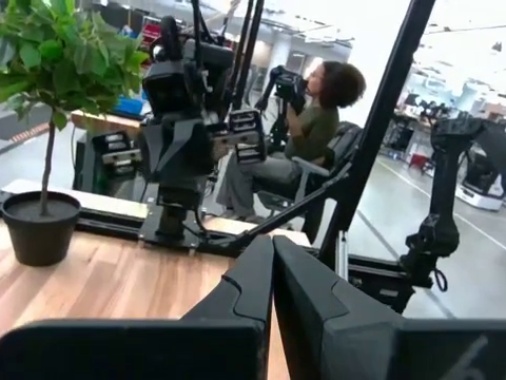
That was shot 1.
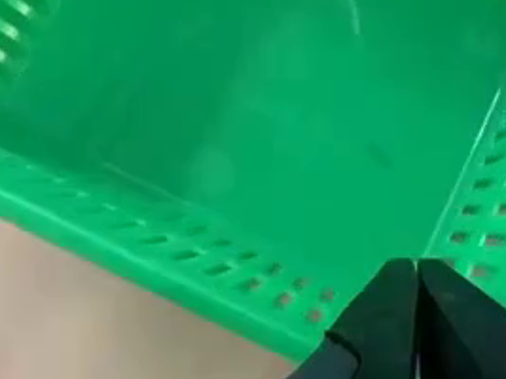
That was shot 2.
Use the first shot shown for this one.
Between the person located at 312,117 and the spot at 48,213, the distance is 169.5 cm.
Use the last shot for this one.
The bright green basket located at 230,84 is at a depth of 19.4 cm.
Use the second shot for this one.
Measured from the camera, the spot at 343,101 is 18.7 cm away.
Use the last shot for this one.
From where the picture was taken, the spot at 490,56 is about 18.0 cm away.
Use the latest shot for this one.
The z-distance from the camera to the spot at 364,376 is 6.3 cm.
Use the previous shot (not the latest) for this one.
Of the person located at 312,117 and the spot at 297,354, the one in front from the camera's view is the spot at 297,354.
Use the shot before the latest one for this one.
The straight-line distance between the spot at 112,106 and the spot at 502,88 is 542.3 cm.
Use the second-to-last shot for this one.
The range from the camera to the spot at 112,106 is 53.4 cm.
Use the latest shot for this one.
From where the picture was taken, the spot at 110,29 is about 20.4 cm away.
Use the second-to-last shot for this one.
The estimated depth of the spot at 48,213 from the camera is 59.0 cm.
